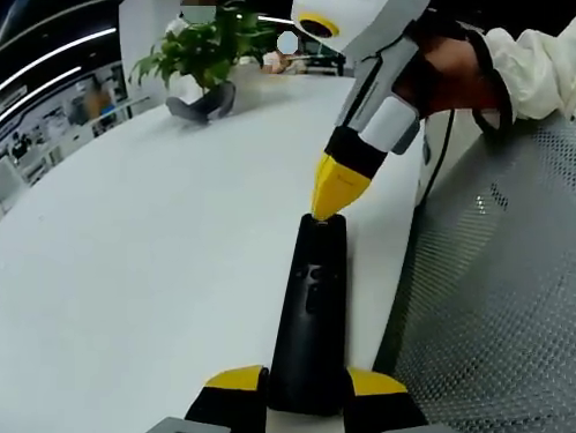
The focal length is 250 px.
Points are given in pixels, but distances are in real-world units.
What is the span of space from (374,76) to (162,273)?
21.7 cm

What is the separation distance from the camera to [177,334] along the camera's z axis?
13.7 centimetres

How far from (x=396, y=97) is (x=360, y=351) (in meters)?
0.14

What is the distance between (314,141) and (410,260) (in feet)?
0.82

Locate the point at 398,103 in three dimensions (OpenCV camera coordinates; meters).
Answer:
(0.054, -0.059, 0.105)

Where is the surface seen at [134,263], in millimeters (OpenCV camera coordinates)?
(-143, 39, 190)

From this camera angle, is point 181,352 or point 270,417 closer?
point 270,417

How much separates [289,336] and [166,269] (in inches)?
4.91

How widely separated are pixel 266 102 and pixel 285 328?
0.65 meters

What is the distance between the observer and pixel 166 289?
0.547ft

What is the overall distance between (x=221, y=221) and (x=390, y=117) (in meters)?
0.17

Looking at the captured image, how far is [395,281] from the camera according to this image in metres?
0.16

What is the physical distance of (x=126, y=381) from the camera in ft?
0.35

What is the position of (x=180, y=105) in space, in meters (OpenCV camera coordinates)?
(-0.231, -0.241, 0.449)

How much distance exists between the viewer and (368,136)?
121 millimetres

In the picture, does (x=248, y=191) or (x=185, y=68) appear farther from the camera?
(x=185, y=68)

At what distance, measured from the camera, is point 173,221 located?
0.23m

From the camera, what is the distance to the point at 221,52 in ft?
1.53

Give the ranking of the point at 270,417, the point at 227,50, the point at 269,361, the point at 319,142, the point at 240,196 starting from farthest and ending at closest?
1. the point at 227,50
2. the point at 319,142
3. the point at 240,196
4. the point at 269,361
5. the point at 270,417

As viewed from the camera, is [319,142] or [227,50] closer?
[319,142]

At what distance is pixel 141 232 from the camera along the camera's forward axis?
0.22 m

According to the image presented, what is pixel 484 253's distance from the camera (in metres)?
0.13

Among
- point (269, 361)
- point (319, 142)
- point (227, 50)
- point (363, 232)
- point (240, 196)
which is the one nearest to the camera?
point (269, 361)
